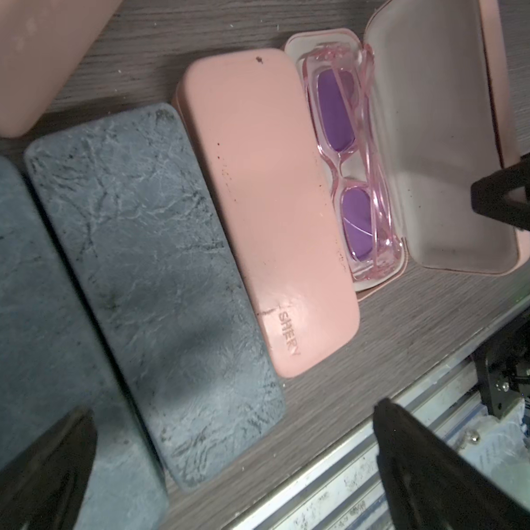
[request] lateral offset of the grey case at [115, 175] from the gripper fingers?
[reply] left by 4.6 cm
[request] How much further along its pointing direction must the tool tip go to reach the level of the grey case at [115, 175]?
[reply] 5.9 cm
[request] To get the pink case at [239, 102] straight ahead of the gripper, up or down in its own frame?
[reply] up
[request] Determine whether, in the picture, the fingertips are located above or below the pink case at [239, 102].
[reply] below
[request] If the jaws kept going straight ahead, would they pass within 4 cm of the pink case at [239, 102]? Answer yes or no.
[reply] no
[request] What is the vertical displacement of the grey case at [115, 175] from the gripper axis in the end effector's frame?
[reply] up by 6.1 cm
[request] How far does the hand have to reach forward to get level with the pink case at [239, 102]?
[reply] 9.8 cm
